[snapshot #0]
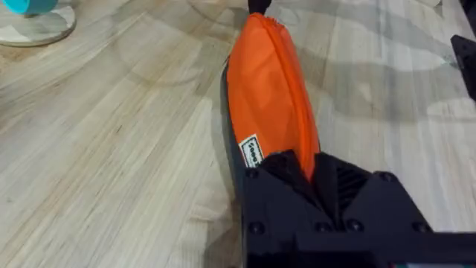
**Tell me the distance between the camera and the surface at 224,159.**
10.8 inches

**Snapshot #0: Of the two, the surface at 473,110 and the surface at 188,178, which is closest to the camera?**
the surface at 188,178

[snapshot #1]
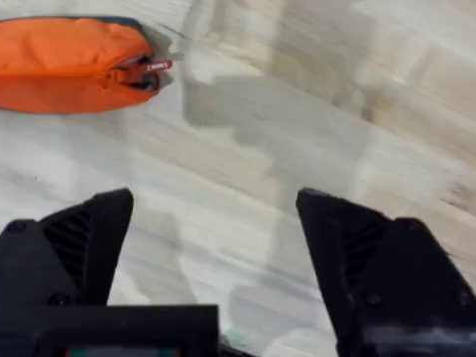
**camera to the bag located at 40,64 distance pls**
11.1 inches

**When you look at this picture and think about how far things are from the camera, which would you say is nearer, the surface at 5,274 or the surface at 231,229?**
the surface at 5,274

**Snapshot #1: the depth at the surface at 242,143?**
15.9 inches

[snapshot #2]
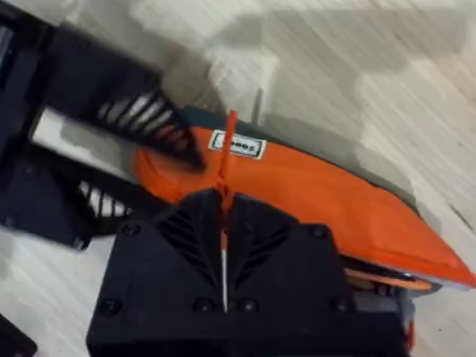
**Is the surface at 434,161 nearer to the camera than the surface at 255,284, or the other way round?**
the surface at 255,284

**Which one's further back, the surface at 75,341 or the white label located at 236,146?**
the surface at 75,341

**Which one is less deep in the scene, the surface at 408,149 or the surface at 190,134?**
the surface at 190,134

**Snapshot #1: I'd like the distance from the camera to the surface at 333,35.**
13.9 inches

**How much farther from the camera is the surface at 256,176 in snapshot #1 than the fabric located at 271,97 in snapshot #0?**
7.9 inches

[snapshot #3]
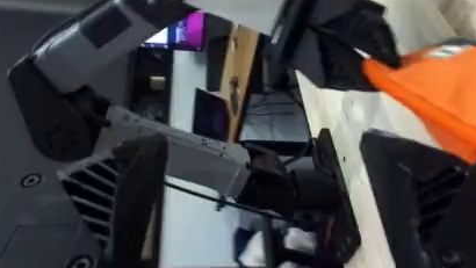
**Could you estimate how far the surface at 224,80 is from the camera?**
96.9 inches

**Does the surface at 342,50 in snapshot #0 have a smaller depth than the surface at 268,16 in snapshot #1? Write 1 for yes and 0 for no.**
0

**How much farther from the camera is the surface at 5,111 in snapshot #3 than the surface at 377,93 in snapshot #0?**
97.1 inches

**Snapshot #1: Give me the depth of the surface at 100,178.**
16.8 inches

